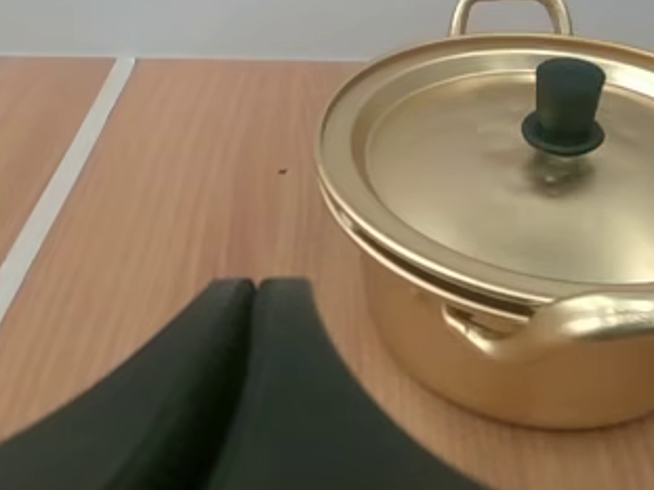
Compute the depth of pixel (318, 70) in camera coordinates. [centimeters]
The camera is 48.2cm from pixel (318, 70).

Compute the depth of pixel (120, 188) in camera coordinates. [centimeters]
The camera is 39.7cm from pixel (120, 188).

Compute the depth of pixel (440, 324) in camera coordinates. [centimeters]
The camera is 25.4cm from pixel (440, 324).

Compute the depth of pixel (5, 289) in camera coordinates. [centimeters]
The camera is 34.3cm from pixel (5, 289).

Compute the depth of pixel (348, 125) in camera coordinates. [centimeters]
The camera is 29.0cm from pixel (348, 125).

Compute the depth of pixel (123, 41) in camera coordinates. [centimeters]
The camera is 49.2cm from pixel (123, 41).

